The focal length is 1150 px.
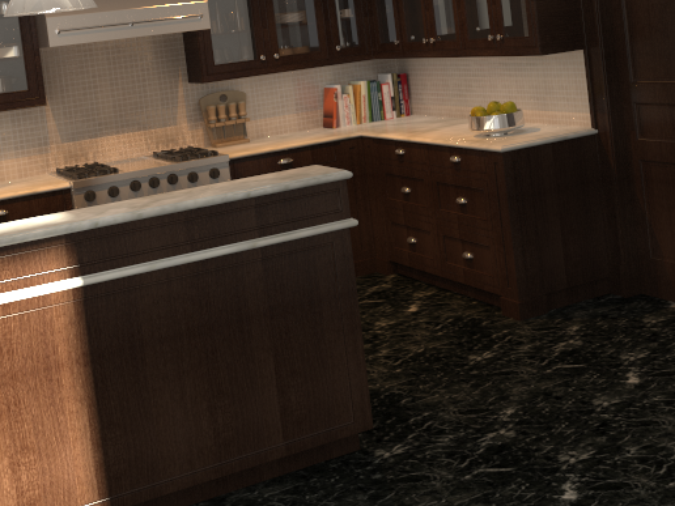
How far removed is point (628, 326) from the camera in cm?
568

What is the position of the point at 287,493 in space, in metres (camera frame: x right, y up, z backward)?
(-0.17, -0.84, -4.40)

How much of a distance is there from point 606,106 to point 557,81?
1.48 feet

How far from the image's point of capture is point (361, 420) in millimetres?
4590

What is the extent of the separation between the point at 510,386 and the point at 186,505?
1.48 m

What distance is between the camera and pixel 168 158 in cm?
716

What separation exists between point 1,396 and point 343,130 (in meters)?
3.94

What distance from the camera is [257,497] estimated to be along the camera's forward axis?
4409mm

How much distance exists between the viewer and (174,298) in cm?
423

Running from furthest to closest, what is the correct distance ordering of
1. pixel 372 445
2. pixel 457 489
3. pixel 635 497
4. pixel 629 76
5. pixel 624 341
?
pixel 629 76 → pixel 624 341 → pixel 372 445 → pixel 457 489 → pixel 635 497

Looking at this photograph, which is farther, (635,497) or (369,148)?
(369,148)

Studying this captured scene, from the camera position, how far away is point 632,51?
19.1 ft

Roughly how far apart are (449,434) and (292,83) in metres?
3.69

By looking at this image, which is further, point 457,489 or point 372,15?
point 372,15

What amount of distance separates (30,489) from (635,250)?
3363mm

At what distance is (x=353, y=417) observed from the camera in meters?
4.58

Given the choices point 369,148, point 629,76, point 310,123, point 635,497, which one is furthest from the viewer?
point 310,123

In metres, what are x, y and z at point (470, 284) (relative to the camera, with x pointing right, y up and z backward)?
(0.74, -0.17, -6.49)

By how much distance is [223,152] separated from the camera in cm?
721

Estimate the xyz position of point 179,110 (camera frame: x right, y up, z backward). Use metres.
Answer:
(-1.01, 0.91, -7.52)

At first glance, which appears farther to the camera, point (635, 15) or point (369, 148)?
point (369, 148)

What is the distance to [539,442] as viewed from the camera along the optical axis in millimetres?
4475

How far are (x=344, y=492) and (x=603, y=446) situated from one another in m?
0.95
